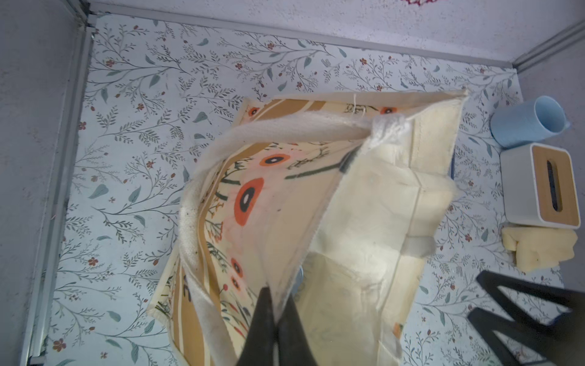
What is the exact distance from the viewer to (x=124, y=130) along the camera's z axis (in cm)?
39.2

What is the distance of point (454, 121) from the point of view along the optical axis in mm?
181

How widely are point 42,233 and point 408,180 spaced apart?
1.846 feet

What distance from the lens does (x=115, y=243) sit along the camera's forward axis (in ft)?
1.188

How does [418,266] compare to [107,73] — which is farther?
[107,73]

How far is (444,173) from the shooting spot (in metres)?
0.209

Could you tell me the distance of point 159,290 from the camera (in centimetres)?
35.5

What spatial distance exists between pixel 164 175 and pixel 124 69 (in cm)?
22.0

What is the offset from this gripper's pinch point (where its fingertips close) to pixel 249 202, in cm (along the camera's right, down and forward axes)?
(-1.9, -3.7, 4.0)

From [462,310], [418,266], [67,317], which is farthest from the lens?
[462,310]

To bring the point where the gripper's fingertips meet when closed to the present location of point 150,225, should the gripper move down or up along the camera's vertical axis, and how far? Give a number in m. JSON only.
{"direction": "down", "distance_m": 0.025}

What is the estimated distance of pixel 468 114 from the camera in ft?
1.704

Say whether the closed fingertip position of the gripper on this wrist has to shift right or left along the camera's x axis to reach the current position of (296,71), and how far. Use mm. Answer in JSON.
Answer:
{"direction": "right", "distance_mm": 40}

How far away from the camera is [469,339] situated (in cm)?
43.2

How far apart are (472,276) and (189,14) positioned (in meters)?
0.833

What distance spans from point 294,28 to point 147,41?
32.4cm

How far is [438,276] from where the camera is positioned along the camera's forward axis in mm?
442

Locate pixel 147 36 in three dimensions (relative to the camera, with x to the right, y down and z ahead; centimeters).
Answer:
(-27.2, -28.3, 42.6)

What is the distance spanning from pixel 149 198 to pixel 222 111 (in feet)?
0.692

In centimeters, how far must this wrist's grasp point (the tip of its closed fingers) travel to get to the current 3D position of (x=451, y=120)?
20.2

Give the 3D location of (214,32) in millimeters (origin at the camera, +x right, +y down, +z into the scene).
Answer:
(-140, -304, 448)

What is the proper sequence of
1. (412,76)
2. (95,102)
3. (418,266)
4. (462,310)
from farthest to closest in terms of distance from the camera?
(412,76)
(462,310)
(95,102)
(418,266)

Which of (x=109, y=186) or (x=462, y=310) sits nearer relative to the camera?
(x=109, y=186)

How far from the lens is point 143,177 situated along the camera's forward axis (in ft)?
1.263

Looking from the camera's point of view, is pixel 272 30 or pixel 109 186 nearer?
pixel 109 186

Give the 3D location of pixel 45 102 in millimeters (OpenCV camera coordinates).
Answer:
(-430, -136, 377)

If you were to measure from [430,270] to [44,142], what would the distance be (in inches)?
31.43
